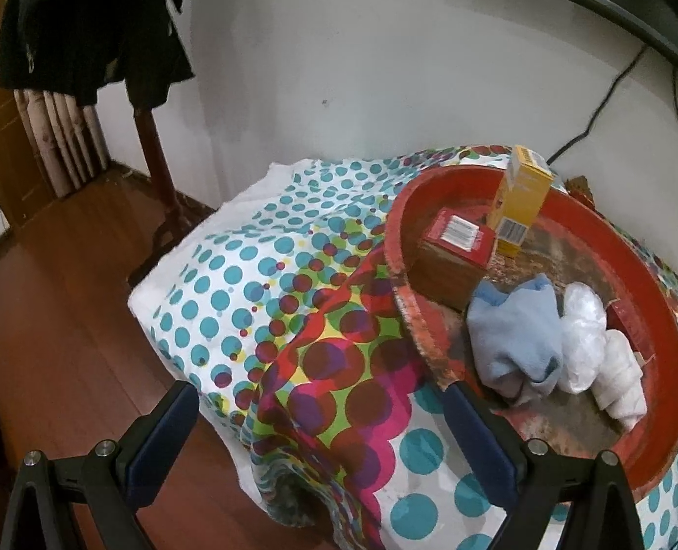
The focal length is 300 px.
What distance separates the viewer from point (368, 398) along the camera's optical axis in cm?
15.1

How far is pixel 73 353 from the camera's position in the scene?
2.532ft

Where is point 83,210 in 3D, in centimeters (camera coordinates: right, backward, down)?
(-162.5, -139.6, -46.0)

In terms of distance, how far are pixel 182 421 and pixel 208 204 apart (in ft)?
3.926

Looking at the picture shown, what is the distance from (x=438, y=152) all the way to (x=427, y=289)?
14.62 inches

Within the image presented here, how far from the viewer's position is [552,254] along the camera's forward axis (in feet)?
0.825

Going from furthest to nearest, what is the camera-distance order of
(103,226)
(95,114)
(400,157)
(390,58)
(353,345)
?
(95,114) > (103,226) > (400,157) > (390,58) > (353,345)

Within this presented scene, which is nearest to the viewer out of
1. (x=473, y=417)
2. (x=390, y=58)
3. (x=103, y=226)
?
(x=473, y=417)

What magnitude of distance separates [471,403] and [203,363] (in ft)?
0.984

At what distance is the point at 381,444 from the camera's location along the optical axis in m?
0.133

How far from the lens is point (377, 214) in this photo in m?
0.409

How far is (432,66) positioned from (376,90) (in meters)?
0.123

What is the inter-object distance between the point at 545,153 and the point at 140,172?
1984mm

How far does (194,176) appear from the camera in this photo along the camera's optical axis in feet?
3.523

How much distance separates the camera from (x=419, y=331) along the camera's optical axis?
0.135 m

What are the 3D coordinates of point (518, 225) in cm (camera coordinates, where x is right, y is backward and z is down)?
(14.8, -21.5, -4.3)

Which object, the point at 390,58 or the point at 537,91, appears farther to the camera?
the point at 390,58

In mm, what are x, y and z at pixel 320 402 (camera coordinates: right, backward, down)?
(-9, -148, 67)

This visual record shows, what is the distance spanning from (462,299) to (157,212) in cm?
154.4

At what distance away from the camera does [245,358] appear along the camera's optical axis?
12.46 inches

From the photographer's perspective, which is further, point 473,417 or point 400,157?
point 400,157

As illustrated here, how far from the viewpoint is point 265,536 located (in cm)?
50.6

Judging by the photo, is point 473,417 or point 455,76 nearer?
point 473,417
